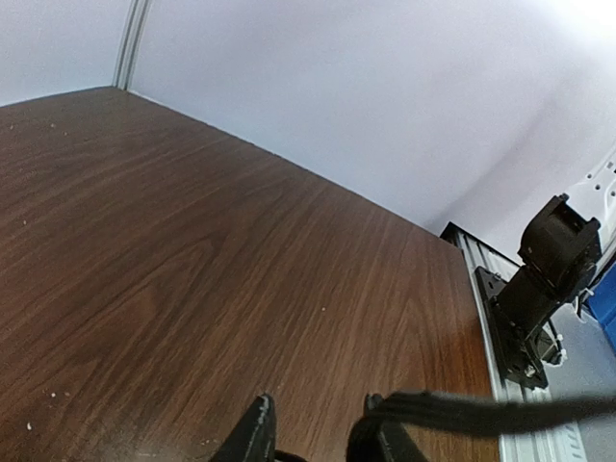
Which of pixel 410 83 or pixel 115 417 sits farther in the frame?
pixel 410 83

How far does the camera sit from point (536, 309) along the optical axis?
289 millimetres

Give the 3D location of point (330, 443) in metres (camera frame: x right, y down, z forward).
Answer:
(0.008, 0.113, 0.157)

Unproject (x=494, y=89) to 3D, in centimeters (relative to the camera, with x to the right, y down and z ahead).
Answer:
(26.7, -22.6, 40.2)

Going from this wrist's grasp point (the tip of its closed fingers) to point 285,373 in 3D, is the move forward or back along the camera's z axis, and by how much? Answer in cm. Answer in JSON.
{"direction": "forward", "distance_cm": 9.4}

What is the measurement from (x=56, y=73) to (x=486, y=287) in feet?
2.470

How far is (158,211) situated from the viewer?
0.265m

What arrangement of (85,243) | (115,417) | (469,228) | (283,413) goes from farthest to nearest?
(469,228) > (85,243) > (283,413) > (115,417)

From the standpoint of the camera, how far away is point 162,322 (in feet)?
0.589

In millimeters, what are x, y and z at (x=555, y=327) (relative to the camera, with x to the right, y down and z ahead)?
(351, 128, 375)

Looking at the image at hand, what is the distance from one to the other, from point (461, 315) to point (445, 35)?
389mm

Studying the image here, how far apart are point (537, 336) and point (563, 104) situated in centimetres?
35.4

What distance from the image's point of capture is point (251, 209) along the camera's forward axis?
32.6 centimetres

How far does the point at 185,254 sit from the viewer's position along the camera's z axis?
236mm

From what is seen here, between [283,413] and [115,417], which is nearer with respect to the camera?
[115,417]

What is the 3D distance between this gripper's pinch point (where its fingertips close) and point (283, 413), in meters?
0.086

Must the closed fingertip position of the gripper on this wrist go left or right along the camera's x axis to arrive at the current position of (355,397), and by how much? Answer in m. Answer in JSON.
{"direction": "right", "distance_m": 0.024}

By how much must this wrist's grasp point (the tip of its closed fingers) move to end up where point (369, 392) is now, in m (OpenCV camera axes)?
(0.034, 0.048, 0.104)

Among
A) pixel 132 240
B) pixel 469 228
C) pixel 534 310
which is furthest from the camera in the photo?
pixel 469 228

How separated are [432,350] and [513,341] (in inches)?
4.75

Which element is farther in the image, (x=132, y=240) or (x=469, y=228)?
(x=469, y=228)

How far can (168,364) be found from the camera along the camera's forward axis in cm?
16.0

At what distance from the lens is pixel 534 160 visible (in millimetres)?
432

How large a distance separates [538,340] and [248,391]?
0.351m

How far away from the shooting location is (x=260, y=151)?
470mm

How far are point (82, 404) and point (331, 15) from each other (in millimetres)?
537

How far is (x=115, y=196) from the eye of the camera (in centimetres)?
25.4
